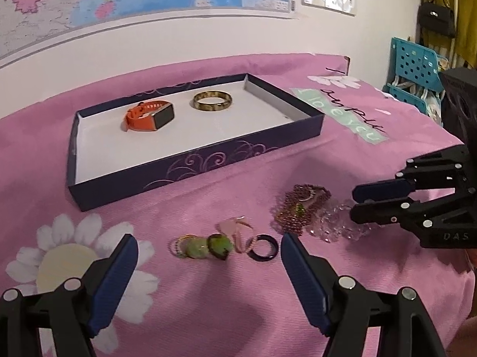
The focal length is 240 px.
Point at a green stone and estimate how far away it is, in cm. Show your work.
Location: (220, 245)
Opposite edges: (208, 237), (229, 253)
Size in pixels = √((229 - 208)² + (253 - 237)²) = 26 px
Actual size ≈ 1.9 cm
Depth = focal length × actual size / size in pixels = 240 × 1.9 / 26 = 17.5 cm
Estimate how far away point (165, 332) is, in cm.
11.9
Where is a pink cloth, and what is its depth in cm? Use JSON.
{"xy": [224, 346], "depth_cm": 11.2}
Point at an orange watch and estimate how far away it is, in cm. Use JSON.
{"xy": [154, 114], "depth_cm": 28.8}
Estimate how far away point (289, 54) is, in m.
0.510
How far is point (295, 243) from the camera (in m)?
0.100
